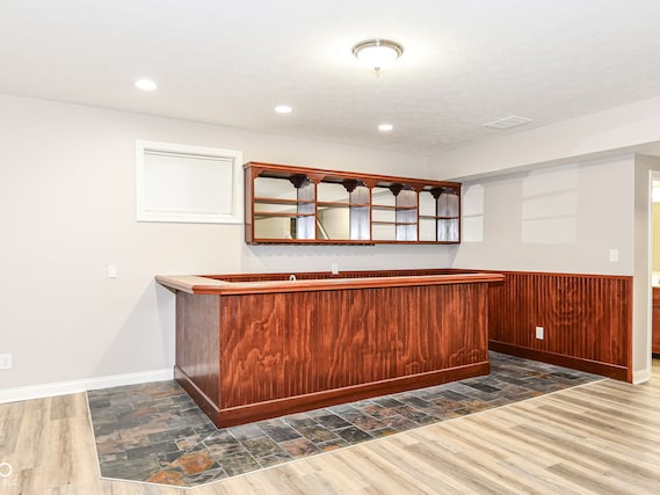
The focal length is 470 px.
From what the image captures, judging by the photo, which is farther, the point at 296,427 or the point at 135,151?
the point at 135,151

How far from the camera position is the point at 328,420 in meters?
3.36

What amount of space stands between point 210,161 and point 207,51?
1855 mm

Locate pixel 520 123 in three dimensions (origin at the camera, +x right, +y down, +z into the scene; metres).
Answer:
(1.89, -1.23, 4.61)

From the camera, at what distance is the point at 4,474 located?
8.44 ft

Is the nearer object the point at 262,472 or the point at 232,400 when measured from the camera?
the point at 262,472

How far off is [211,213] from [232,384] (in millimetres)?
2066

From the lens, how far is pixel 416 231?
583cm

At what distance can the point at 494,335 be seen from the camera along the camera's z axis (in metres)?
5.70

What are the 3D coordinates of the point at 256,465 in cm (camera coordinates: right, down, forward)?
(-41, 124, 266)

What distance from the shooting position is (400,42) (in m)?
2.88

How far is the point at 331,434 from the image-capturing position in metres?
3.10

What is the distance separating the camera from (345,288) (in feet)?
11.7

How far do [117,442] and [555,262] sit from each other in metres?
4.45

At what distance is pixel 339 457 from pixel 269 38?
255 cm

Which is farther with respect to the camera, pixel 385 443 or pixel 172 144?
pixel 172 144

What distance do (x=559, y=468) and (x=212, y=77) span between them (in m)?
3.41

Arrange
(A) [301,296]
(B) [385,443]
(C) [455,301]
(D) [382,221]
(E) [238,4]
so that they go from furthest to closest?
(D) [382,221]
(C) [455,301]
(A) [301,296]
(B) [385,443]
(E) [238,4]

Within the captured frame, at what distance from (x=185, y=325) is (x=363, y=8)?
119 inches

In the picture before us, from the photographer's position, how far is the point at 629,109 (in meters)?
3.99

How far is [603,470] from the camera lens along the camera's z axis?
2582 mm

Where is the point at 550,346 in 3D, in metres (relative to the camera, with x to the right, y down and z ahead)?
(2.38, 1.07, 5.02)

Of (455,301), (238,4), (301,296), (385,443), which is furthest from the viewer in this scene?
(455,301)
